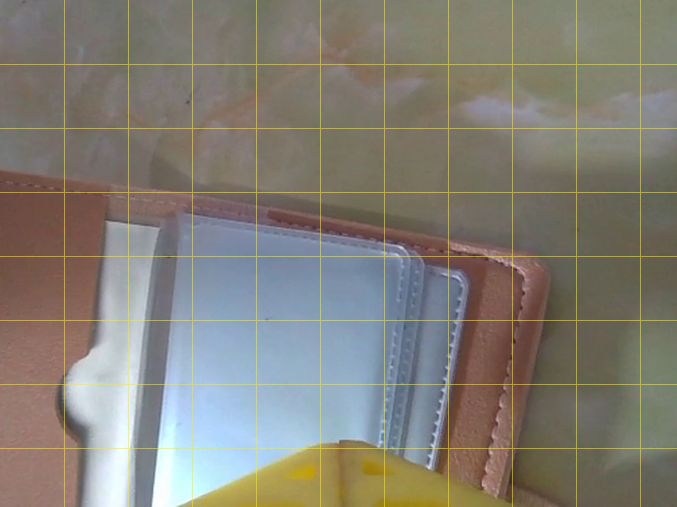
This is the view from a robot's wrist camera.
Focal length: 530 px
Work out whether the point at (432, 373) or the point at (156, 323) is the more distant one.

the point at (156, 323)

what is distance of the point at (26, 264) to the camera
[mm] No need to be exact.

112 mm

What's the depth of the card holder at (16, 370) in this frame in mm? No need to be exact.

117 mm

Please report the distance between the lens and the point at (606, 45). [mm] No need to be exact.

85 mm

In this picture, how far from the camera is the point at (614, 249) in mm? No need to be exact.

86 mm

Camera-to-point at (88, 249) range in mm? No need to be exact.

112 mm

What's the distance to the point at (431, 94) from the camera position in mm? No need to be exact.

100 mm

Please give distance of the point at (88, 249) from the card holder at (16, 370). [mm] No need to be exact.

34 mm

